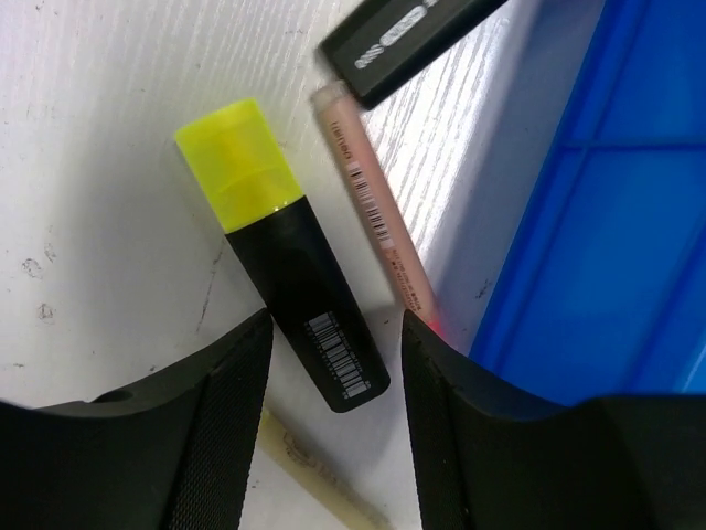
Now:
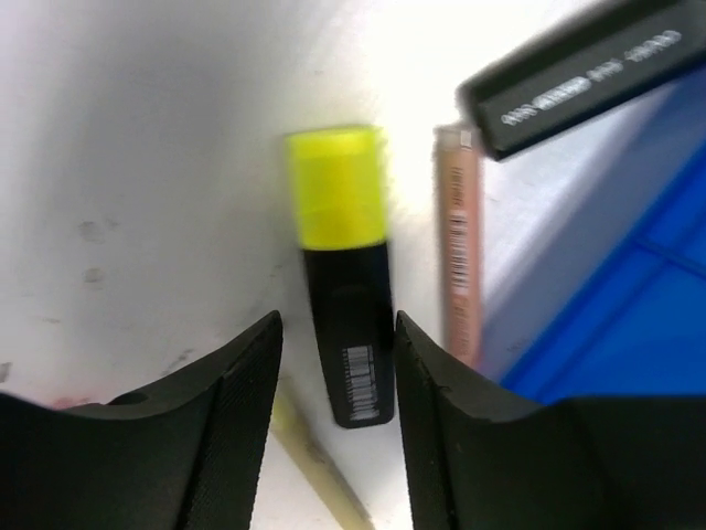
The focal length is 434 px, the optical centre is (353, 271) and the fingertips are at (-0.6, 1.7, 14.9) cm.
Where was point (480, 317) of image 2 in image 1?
[422, 266]
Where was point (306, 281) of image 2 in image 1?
[241, 265]
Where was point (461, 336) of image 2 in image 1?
[408, 291]
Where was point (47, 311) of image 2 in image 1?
[11, 357]
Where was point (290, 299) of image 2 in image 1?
[242, 293]
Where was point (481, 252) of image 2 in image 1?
[394, 198]
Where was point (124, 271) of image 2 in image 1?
[72, 300]
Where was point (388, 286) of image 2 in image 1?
[323, 243]
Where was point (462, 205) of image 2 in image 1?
[353, 157]
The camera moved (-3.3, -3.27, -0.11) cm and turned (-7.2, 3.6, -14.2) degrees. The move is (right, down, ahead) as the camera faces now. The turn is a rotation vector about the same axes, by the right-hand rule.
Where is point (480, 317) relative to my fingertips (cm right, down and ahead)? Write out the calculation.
Match in image 1: (422, 266)
Lens distortion: small
Corrected for the turn = (422, 266) rotated by (7.2, -3.6, 14.2) degrees = (401, 226)
Shift in y = 226 - 317 = -91 px
Pixels from centre = 226 - 271 = -45 px
Depth = (focal length · move down - pixels from centre · move ahead) / shift = (434 · (-3.27) - (-45) · (-0.11)) / (-91) = (-1419.18 - 4.95) / (-91) = -1424.13 / (-91) = 15.6 cm
Right of the camera = (x - centre x) · depth / focal length = (480 - 353) · 15.6 / 434 = 4.6 cm
Down from the camera = (y - centre y) · depth / focal length = (317 - 271) · 15.6 / 434 = 1.7 cm
Offset = (right, down, depth) - fingertips = (4.6, 1.7, 15.6) - (-0.6, 1.7, 14.9) = (5.2, 0.0, 0.7) cm
If I closed now, would that point be between the fingertips? no
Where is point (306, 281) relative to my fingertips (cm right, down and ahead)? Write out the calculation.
Match in image 1: (241, 265)
Lens distortion: small
Corrected for the turn = (241, 265) rotated by (7.2, -3.6, 14.2) degrees = (222, 178)
Shift in y = 178 - 281 = -103 px
Pixels from centre = 178 - 271 = -93 px
Depth = (focal length · move down - pixels from centre · move ahead) / shift = (434 · (-3.27) - (-93) · (-0.11)) / (-103) = (-1419.18 - 10.23) / (-103) = -1429.41 / (-103) = 13.9 cm
Right of the camera = (x - centre x) · depth / focal length = (306 - 353) · 13.9 / 434 = -1.5 cm
Down from the camera = (y - centre y) · depth / focal length = (281 - 271) · 13.9 / 434 = 0.3 cm
Offset = (right, down, depth) - fingertips = (-1.5, 0.3, 13.9) - (-0.6, 1.7, 14.9) = (-0.9, -1.4, -1.0) cm
If I closed now, would that point be between the fingertips? maybe
